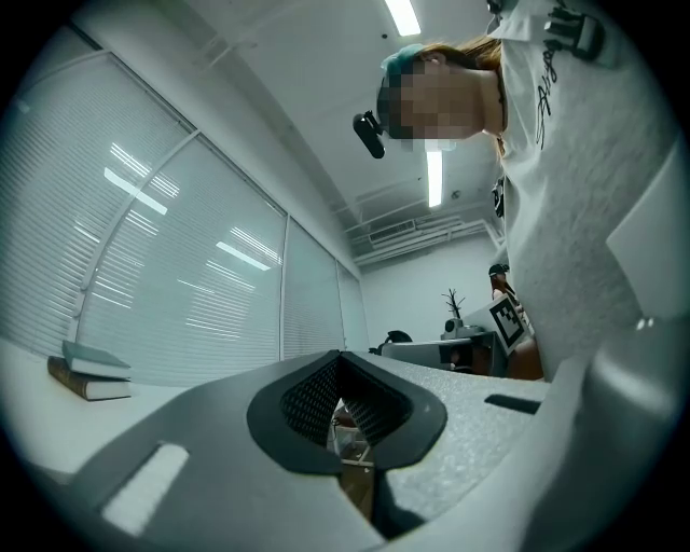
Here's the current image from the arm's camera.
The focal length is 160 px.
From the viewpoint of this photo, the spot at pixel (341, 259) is 2.74 m away.
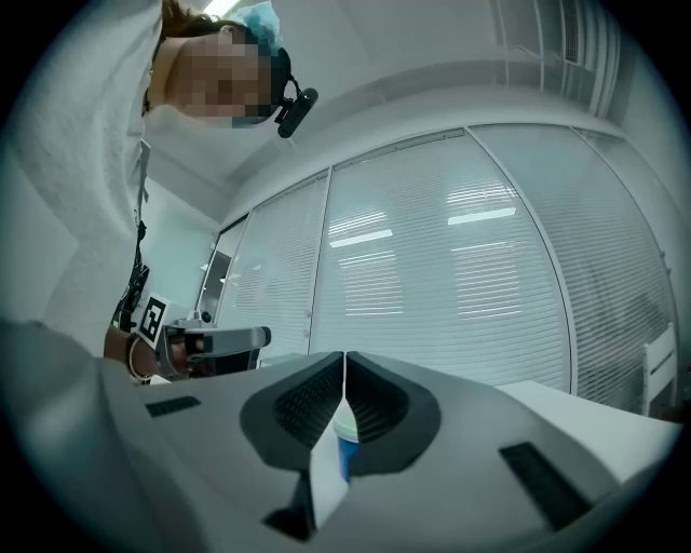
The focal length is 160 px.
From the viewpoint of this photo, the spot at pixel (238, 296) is 1.14 m away.
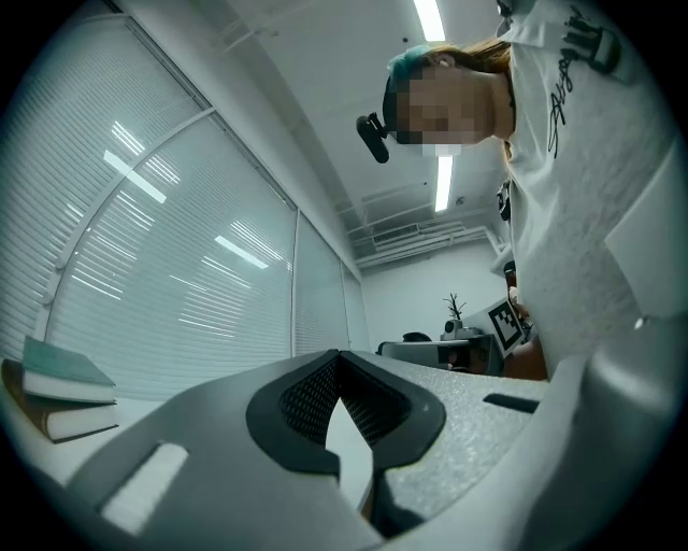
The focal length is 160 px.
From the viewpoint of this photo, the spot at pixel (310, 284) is 1.39 m away.
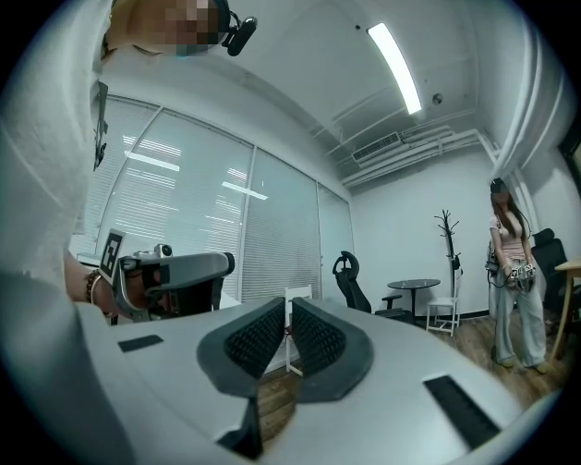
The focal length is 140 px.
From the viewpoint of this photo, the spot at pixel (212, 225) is 1.04 m away.
